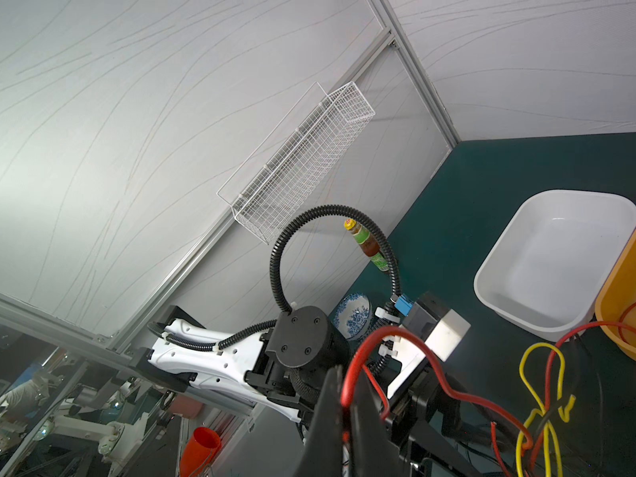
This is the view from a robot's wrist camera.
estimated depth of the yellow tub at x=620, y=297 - 330mm.
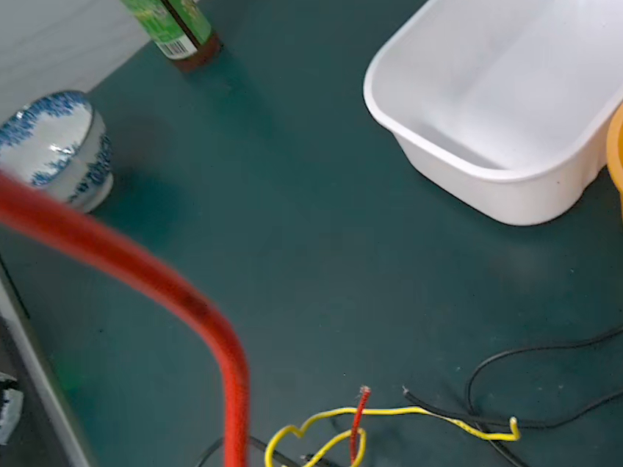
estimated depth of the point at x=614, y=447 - 208mm.
